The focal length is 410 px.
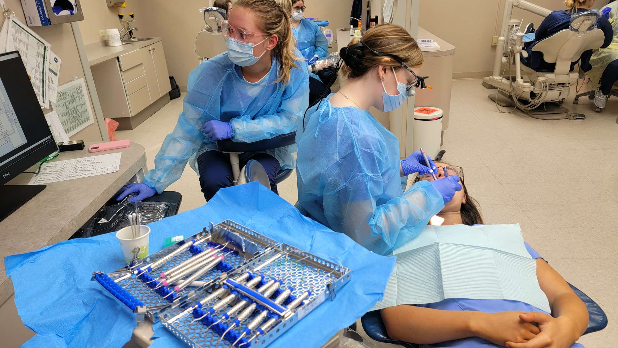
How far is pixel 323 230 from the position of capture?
1.07 meters

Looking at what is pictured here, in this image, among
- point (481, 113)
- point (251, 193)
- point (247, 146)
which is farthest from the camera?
point (481, 113)

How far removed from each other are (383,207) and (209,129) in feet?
2.68

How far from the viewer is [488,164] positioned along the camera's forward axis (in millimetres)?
3105

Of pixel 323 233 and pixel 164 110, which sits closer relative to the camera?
pixel 323 233

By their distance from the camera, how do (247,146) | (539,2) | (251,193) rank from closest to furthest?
(251,193), (247,146), (539,2)

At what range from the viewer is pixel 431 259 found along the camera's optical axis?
1.21 metres

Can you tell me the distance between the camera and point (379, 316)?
118cm

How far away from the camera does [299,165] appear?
1.33 m

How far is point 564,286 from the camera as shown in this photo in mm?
1196

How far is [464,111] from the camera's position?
4.29 m

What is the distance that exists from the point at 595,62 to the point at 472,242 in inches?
150

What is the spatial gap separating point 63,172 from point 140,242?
79cm

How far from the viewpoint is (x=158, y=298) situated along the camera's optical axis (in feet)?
2.80

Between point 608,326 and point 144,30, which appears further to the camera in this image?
point 144,30

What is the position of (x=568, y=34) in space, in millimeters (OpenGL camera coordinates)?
(2122, 1138, -3395)

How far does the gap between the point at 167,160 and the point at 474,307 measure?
4.30 feet

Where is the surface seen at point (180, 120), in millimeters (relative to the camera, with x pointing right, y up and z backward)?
(-568, 238, -1840)

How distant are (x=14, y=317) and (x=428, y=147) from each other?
275 cm

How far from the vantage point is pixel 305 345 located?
29.3 inches

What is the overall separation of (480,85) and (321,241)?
189 inches

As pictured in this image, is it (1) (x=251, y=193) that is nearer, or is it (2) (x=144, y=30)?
(1) (x=251, y=193)

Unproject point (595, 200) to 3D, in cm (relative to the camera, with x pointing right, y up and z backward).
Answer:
(176, -16, -255)
